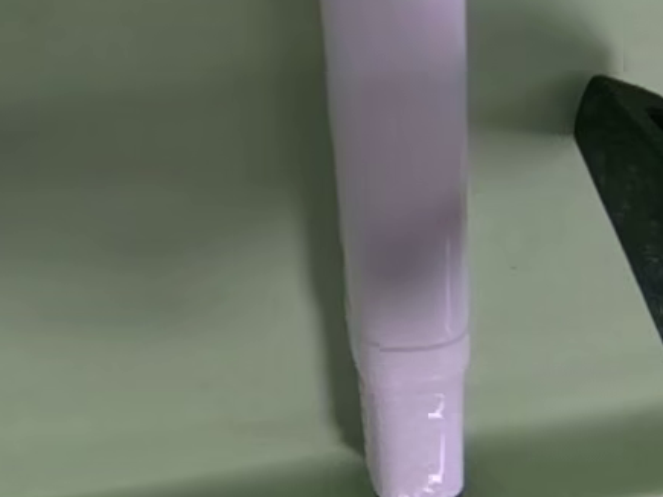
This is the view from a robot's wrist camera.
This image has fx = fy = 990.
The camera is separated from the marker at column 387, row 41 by 11cm.
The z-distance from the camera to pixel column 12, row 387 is 15cm.
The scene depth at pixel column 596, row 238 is 15cm.
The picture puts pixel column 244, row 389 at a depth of 15cm.
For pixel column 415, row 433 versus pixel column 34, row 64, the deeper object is pixel column 415, row 433.
